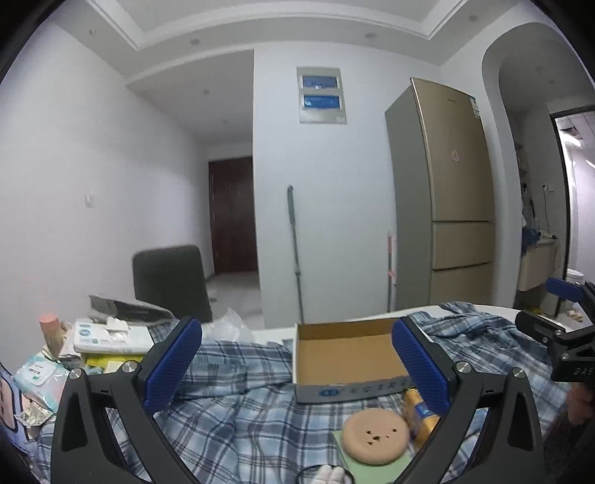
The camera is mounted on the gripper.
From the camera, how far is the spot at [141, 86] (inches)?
54.4
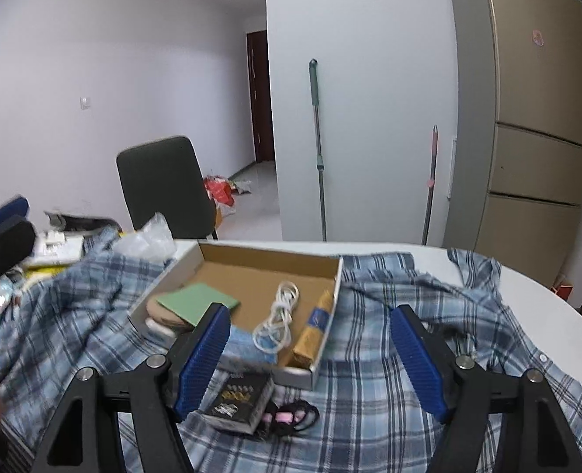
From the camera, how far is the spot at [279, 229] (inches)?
87.7
